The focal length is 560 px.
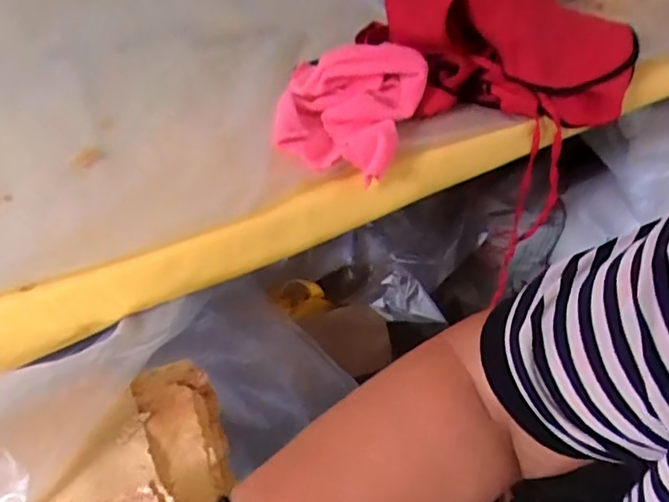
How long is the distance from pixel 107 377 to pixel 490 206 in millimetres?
776

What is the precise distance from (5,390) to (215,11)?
561 mm

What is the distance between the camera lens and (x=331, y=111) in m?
0.644

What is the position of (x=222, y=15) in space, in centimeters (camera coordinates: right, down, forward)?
(-15.6, -32.8, 77.7)

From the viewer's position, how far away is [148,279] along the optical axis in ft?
1.894

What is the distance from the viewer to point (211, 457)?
49.5 cm

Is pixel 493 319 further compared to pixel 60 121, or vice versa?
pixel 60 121

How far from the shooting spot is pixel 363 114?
0.641 metres

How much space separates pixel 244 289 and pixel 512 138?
1.304ft

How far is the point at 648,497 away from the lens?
252mm

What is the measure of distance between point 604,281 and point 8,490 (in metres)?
0.467

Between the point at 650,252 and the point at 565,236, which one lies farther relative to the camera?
the point at 565,236

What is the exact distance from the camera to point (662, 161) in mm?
845

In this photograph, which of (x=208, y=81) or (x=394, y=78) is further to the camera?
(x=208, y=81)

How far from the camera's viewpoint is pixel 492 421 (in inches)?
12.64

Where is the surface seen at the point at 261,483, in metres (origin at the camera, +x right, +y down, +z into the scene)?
(-0.041, 0.129, 0.309)

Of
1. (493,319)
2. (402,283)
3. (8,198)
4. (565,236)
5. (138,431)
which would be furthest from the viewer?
(565,236)

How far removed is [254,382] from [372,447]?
0.388 m

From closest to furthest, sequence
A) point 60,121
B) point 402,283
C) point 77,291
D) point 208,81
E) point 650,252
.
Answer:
point 650,252 < point 77,291 < point 60,121 < point 208,81 < point 402,283

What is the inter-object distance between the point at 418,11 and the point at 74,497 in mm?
554

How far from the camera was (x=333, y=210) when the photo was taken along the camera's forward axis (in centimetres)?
62.9

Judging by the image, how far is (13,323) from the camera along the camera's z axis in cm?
55.3

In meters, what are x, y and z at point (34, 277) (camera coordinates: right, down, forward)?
(-0.302, 0.027, 0.562)
